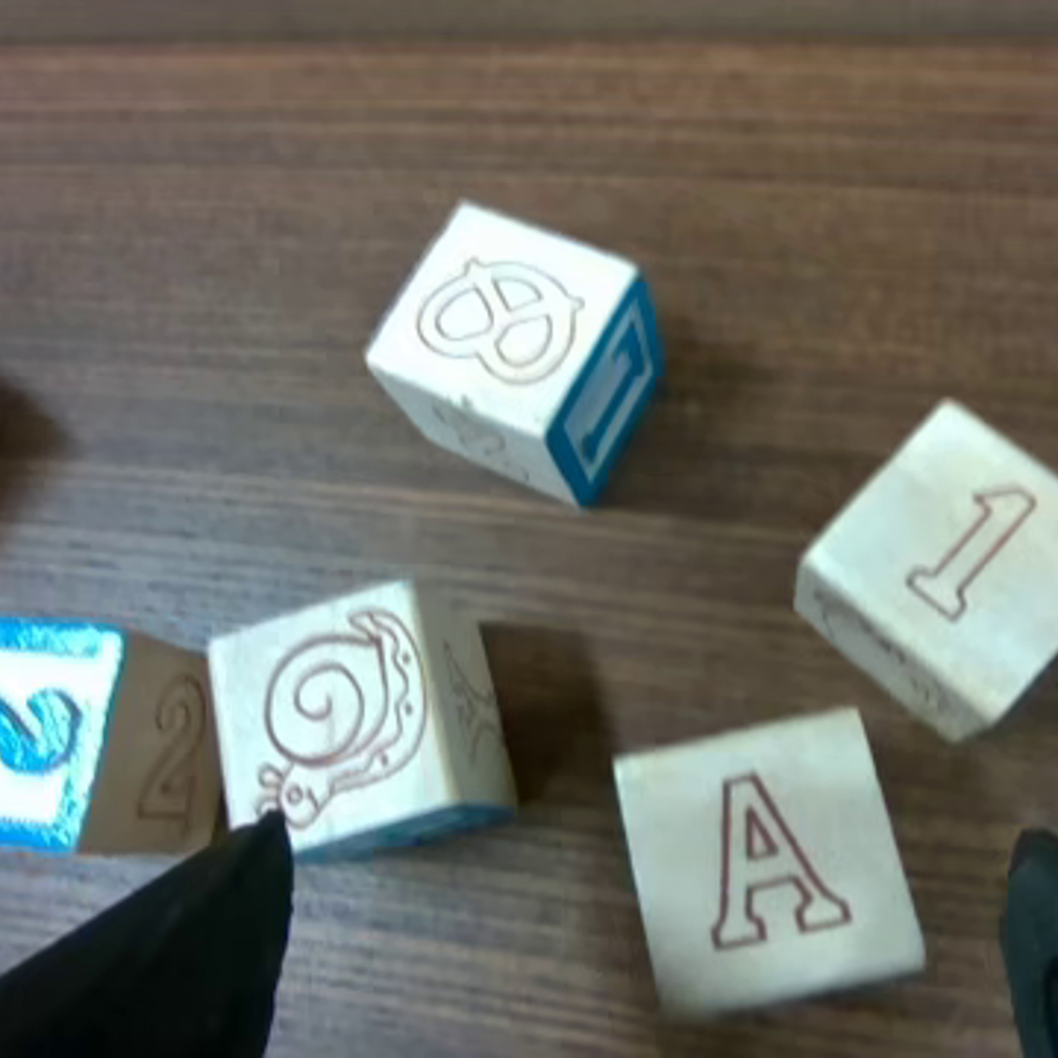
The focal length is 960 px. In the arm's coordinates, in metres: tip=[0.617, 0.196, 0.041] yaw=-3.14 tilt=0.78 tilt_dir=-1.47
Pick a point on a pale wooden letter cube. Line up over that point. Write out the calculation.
Pale wooden letter cube: at (756, 821)
Where the gripper would land: (658, 875)
Offset right in the picture ~ 0.012 m
Offset up in the picture ~ 0.006 m
Picture right, in the arm's axes = (cos(yaw), sin(yaw)) = (cos(-3.14), sin(-3.14)) = (-1.000, -0.002)
Picture up, in the arm's axes = (-sin(yaw), cos(yaw)) = (0.002, -1.000)
Move = offset right * picture right + offset up * picture up = 0.012 * (-1.000, -0.002) + 0.006 * (0.002, -1.000) = (-0.012, -0.006) m
Target = tip + move = (0.617, 0.196) + (-0.012, -0.006) = (0.605, 0.190) m
Distance to move = sqrt((-0.012)**2 + (-0.006)**2) = 0.013 m
Lined up to begin with (within 0.02 m)? 0.013 < 0.02, so yes
